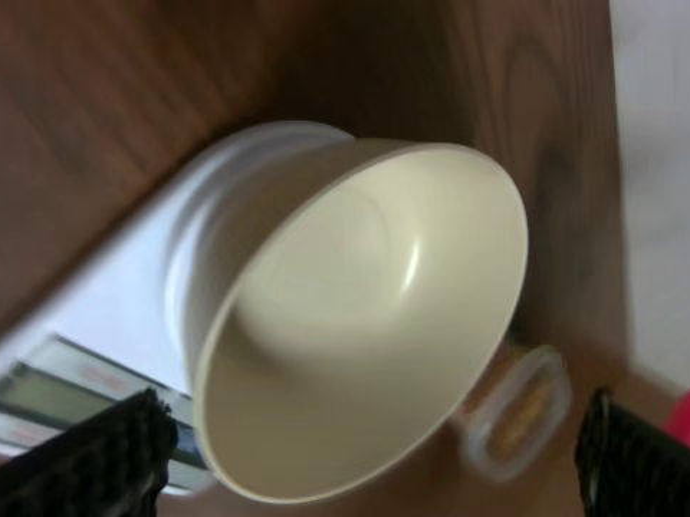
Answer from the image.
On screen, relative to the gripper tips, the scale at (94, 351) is higher.
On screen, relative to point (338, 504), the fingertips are higher.
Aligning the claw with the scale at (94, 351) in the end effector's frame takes 12.3 centimeters left and 5.2 centimeters down.
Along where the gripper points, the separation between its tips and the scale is 9.2 centimeters.
